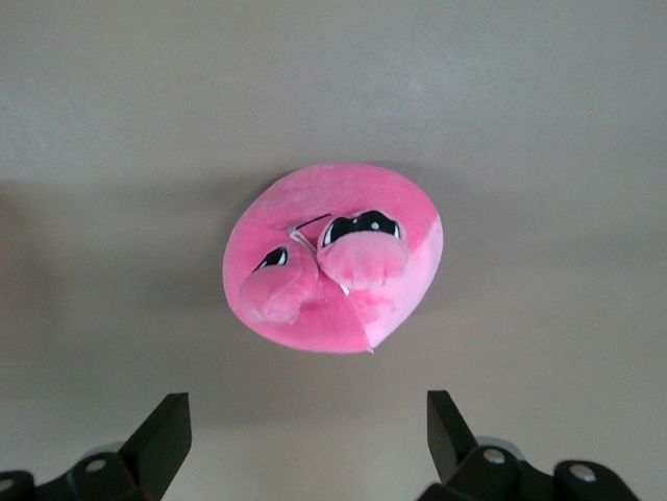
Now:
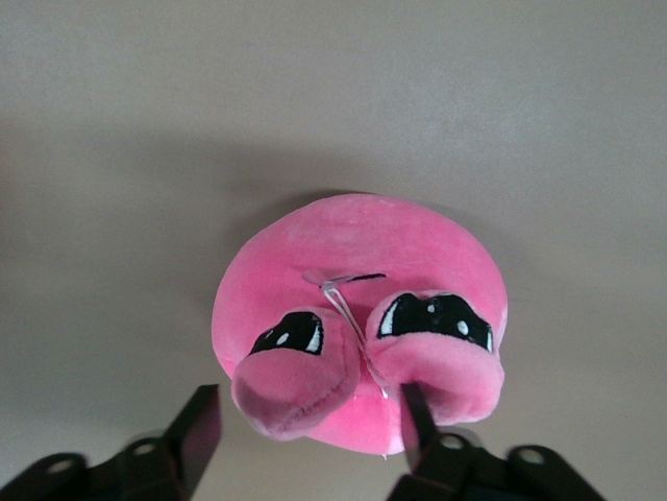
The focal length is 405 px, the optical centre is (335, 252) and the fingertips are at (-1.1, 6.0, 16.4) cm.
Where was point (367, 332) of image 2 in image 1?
[318, 247]
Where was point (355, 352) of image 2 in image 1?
[313, 260]
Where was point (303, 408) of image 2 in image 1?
[279, 294]
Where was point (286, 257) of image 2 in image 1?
[261, 222]
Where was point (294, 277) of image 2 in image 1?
[269, 233]
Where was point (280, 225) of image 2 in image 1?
[255, 204]
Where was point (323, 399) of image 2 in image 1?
[290, 287]
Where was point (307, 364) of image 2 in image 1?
[277, 270]
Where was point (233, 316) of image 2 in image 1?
[235, 273]
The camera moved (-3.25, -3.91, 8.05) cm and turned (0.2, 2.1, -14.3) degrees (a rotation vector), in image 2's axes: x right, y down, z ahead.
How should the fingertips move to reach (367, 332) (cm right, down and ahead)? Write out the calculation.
In image 1: (318, 247)
Lens distortion: small
Without the rotation = (318, 247) rotated by (-0.2, -2.1, 14.3) degrees = (305, 242)
Parallax in y = 242 - 332 = -90 px
Pixels from centre = 242 - 252 = -10 px
Depth = (focal length * move down - pixels from centre * move ahead) / parallax = (405 * (-3.91) - (-10) * 8.05) / (-90) = (-1583.55 - (-80.5)) / (-90) = -1503.05 / (-90) = 16.7 cm
Right of the camera = (x - centre x) * depth / focal length = (367 - 335) * 16.7 / 405 = 1.3 cm
Down from the camera = (y - centre y) * depth / focal length = (332 - 252) * 16.7 / 405 = 3.3 cm
Offset = (right, down, depth) - fingertips = (1.3, 3.3, 16.7) - (-1.1, 6.0, 16.4) = (2.4, -2.7, 0.3) cm
Would the fingertips close on that exact spot? no
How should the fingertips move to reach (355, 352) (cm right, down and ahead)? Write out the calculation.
In image 1: (313, 260)
Lens distortion: small
Without the rotation = (313, 260) rotated by (-0.2, -2.1, 14.3) degrees = (297, 254)
Parallax in y = 254 - 352 = -98 px
Pixels from centre = 254 - 252 = 2 px
Depth = (focal length * move down - pixels from centre * move ahead) / parallax = (405 * (-3.91) - 2 * 8.05) / (-98) = (-1583.55 - 16.1) / (-98) = -1599.65 / (-98) = 16.3 cm
Right of the camera = (x - centre x) * depth / focal length = (355 - 335) * 16.3 / 405 = 0.8 cm
Down from the camera = (y - centre y) * depth / focal length = (352 - 252) * 16.3 / 405 = 4.0 cm
Offset = (right, down, depth) - fingertips = (0.8, 4.0, 16.3) - (-1.1, 6.0, 16.4) = (1.9, -2.0, -0.1) cm
Would the fingertips close on that exact spot? no
